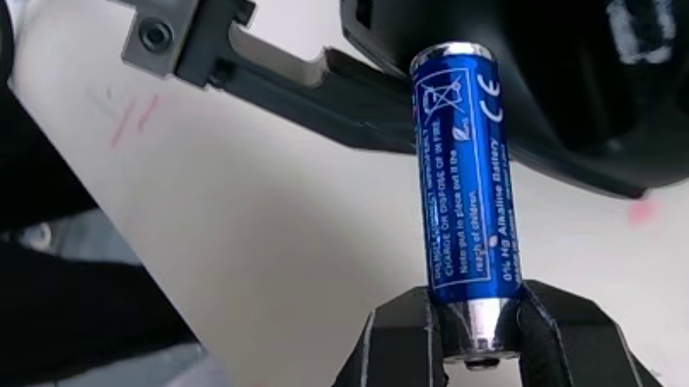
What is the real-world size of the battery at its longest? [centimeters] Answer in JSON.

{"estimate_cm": 5.0}

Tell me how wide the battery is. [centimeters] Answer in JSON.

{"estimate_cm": 1.4}

